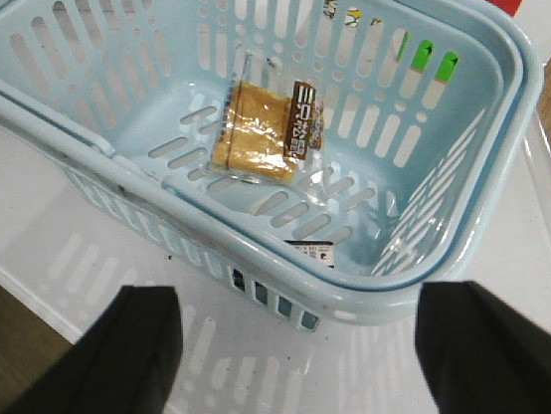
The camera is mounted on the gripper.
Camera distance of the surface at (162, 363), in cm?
About 9.6 centimetres from the camera.

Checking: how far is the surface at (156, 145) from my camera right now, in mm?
I'd estimate 456 millimetres.

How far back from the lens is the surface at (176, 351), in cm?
The depth is 10.9 centimetres.

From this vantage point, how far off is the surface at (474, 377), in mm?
Its depth is about 81 millimetres.

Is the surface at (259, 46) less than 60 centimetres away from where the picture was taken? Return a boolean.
true

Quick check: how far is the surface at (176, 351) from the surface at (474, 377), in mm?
About 61 millimetres, straight-line.

